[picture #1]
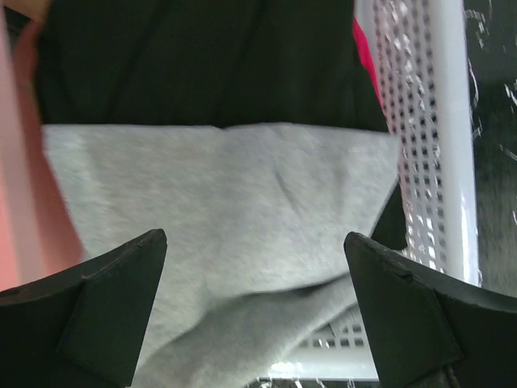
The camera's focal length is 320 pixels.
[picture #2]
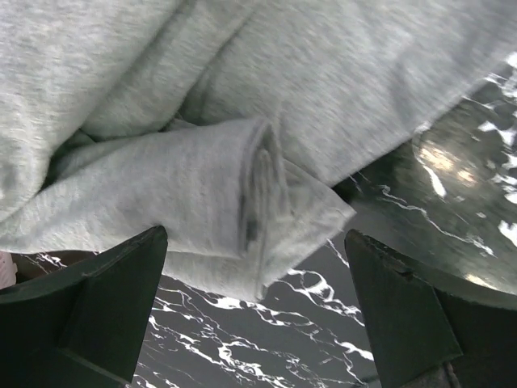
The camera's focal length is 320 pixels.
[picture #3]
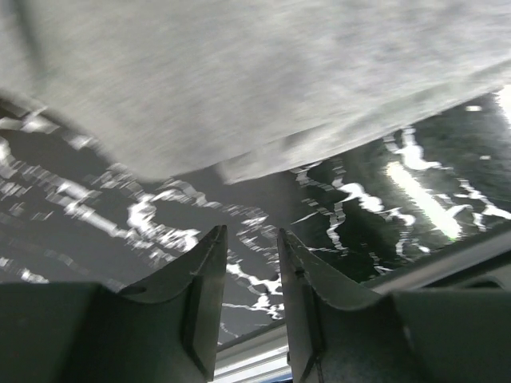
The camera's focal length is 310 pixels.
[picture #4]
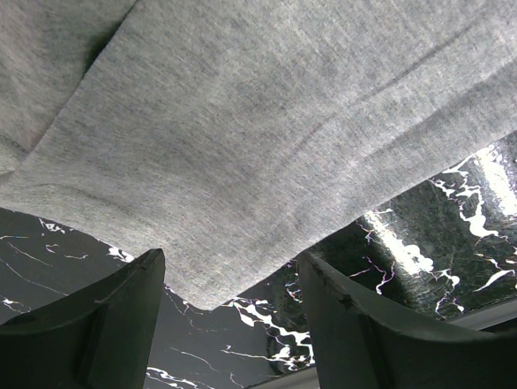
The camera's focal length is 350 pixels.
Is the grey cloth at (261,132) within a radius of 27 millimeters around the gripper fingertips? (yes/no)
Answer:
No.
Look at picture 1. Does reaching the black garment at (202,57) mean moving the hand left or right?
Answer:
left
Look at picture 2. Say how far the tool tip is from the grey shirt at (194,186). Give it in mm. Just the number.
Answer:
38
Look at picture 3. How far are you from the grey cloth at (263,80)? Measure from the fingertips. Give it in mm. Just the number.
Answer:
70
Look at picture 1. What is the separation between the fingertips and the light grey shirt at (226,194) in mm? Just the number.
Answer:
69
